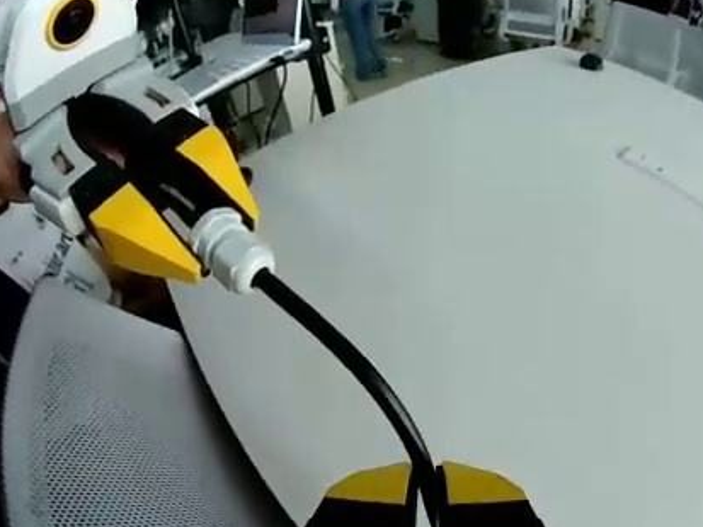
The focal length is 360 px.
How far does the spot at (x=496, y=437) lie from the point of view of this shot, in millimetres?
Roughly 210 mm
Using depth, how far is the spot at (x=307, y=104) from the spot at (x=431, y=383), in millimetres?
Roughly 1932 mm
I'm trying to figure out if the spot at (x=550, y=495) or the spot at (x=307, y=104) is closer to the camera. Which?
The spot at (x=550, y=495)
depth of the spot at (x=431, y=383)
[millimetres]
Roughly 251 mm
